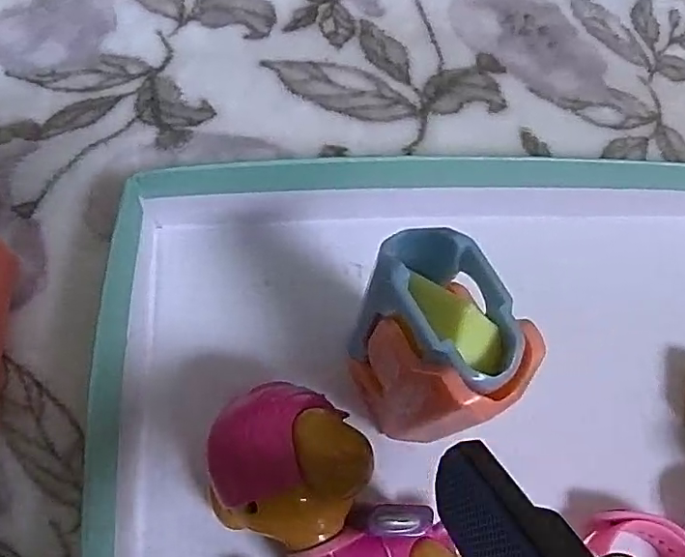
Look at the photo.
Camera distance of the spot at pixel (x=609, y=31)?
246 mm
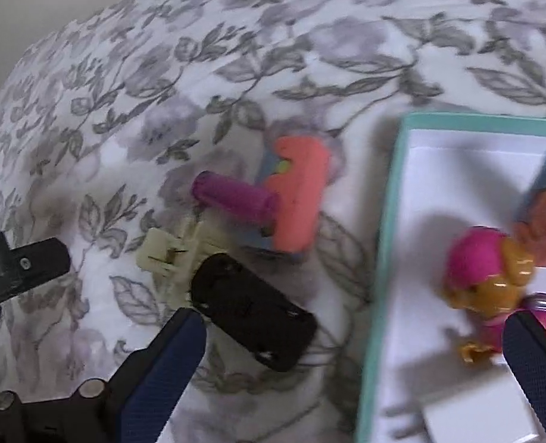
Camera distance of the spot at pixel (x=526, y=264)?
120 mm
